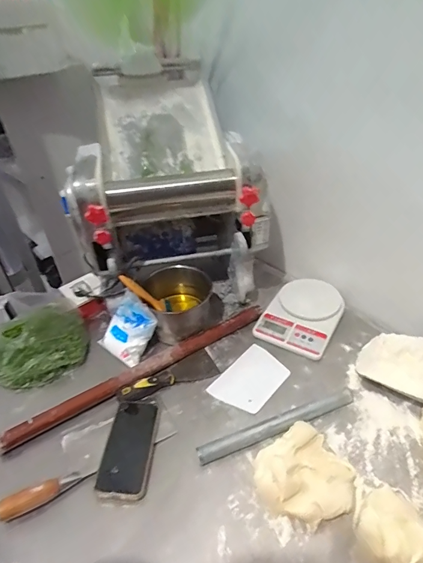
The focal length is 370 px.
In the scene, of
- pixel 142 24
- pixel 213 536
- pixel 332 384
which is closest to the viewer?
pixel 213 536

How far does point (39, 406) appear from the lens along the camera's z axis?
696mm

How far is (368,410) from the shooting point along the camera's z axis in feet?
2.172

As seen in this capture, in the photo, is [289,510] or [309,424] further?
[309,424]

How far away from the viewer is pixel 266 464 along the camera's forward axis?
0.546 meters

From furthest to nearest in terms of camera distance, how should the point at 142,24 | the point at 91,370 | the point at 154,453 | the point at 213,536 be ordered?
the point at 142,24, the point at 91,370, the point at 154,453, the point at 213,536

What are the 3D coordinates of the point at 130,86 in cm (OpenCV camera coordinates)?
(-18.6, -45.1, 84.9)

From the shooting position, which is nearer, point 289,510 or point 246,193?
point 289,510

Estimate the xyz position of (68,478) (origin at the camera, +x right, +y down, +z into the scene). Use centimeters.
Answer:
(-22.1, 30.4, 56.8)

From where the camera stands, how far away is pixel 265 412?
0.658 metres

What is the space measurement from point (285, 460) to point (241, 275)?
0.410 m

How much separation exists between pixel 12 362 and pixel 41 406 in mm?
98

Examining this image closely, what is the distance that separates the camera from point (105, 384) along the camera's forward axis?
69.0 centimetres

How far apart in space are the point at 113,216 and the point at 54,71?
0.700m

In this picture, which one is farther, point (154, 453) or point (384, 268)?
point (384, 268)

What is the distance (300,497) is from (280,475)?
0.130 ft

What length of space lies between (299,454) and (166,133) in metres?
0.681

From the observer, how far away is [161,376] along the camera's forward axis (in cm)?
71.0

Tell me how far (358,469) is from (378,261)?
513 millimetres

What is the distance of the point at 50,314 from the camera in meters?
0.766

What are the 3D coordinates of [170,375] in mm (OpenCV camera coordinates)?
(-80, 182, 713)

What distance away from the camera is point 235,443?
0.606 m

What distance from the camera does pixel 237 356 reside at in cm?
77.3
